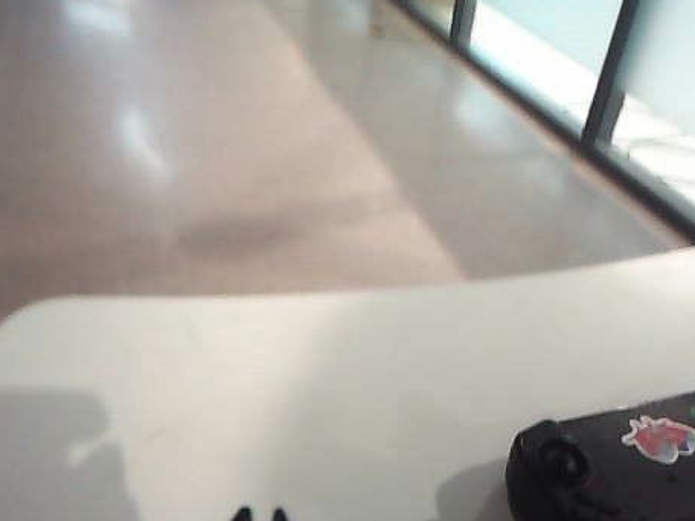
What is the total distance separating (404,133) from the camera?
7.871 feet

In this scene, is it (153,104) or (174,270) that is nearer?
(174,270)

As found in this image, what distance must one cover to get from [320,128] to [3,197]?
3.357ft

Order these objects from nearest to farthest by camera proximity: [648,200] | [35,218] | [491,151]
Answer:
[35,218]
[648,200]
[491,151]

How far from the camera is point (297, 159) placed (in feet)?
7.167

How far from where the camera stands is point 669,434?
0.427 meters

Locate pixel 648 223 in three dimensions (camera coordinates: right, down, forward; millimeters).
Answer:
(866, -108, 2031)

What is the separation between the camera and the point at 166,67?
2.701 m

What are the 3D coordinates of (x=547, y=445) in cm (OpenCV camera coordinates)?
(11.3, 10.5, 39.7)

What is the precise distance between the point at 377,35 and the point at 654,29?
145.5cm

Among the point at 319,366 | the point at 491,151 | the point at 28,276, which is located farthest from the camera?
the point at 491,151

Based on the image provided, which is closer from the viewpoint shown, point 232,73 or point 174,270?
point 174,270

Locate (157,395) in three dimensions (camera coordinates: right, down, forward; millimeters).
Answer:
(-125, 89, 452)

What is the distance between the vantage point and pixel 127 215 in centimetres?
185.4

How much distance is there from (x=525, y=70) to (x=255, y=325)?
2.443 meters

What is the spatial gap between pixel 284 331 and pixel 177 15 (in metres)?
3.034

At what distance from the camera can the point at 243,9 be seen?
3.356 m

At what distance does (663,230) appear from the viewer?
2005 mm

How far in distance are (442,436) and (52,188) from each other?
1774 mm

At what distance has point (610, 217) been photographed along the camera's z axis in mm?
2040

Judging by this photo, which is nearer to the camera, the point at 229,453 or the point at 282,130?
the point at 229,453

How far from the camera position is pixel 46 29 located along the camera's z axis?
2.932 m

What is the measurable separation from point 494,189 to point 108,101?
136.6cm
